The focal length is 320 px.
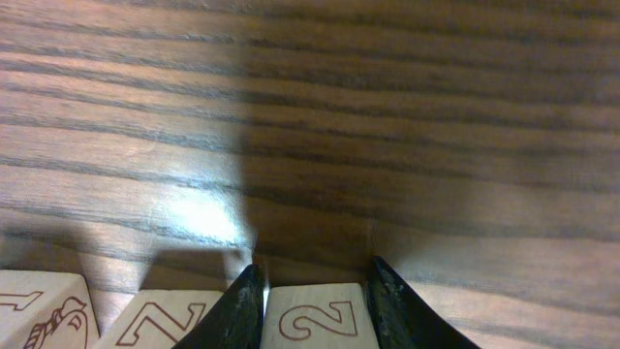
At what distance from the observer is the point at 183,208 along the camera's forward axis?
0.09 meters

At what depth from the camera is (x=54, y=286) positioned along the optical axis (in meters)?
0.09

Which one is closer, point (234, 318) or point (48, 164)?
point (234, 318)

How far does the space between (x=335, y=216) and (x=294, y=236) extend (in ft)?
0.04

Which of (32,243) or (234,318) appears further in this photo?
(32,243)

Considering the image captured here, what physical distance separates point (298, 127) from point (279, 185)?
1.7 centimetres

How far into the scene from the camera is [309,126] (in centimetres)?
8.3

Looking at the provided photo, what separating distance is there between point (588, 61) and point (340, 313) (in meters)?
0.09

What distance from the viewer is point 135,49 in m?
0.08

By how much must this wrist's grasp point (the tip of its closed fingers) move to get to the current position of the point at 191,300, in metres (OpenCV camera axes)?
(-0.035, 0.004, 0.001)

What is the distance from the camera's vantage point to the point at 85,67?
3.13 inches

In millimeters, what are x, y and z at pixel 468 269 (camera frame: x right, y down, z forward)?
(49, 29, 95)

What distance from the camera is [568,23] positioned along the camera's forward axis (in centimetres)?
7.3

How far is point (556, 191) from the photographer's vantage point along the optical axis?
0.09m

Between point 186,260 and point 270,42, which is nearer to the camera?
point 270,42

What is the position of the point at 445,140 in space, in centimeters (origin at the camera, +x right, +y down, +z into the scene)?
(3.6, -0.9, 8.3)

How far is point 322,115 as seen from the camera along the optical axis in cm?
8.2

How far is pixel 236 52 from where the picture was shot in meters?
0.08

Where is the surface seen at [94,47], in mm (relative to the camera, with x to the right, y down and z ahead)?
(-53, -32, 78)

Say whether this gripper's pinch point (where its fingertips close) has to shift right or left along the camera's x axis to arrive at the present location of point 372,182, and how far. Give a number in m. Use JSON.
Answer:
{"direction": "right", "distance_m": 0.018}

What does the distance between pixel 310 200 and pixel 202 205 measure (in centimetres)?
3.1

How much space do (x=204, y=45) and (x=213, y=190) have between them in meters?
0.04

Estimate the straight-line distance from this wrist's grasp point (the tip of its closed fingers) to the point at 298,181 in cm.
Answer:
3.3

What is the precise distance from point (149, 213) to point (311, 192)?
4.8 centimetres
